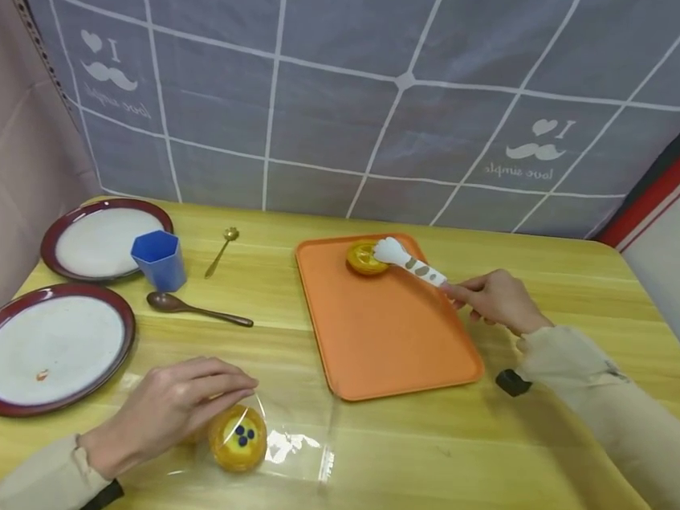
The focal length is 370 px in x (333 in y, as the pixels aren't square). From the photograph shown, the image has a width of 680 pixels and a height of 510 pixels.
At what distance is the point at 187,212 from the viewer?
671 mm

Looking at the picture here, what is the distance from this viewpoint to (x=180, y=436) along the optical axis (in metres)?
0.307

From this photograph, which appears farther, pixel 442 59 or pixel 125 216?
pixel 125 216

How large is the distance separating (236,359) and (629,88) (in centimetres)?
64.3

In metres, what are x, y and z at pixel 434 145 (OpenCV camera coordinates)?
(0.134, -0.176, 0.567)

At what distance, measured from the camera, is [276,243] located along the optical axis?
64.2 cm

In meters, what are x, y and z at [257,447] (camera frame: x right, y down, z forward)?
(-0.091, 0.237, 0.400)

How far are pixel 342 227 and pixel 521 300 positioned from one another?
1.090ft

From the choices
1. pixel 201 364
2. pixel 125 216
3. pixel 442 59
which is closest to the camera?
pixel 201 364

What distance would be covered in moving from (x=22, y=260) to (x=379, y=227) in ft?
1.951

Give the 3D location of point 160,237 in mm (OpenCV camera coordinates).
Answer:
(-251, -28, 501)

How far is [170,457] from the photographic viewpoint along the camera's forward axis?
378mm

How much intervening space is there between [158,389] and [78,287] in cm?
33.4

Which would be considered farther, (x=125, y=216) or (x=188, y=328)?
(x=125, y=216)

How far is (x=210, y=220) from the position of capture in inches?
26.21

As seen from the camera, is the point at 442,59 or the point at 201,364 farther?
the point at 442,59

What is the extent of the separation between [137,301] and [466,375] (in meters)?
0.475

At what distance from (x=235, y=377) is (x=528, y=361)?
30.3 cm

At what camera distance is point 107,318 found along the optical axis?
490mm

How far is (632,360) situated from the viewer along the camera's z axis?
0.561 meters

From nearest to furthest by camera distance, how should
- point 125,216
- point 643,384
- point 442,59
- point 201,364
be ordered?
point 201,364 → point 442,59 → point 643,384 → point 125,216

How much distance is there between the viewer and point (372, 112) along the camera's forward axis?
0.508 metres

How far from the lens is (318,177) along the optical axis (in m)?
0.610
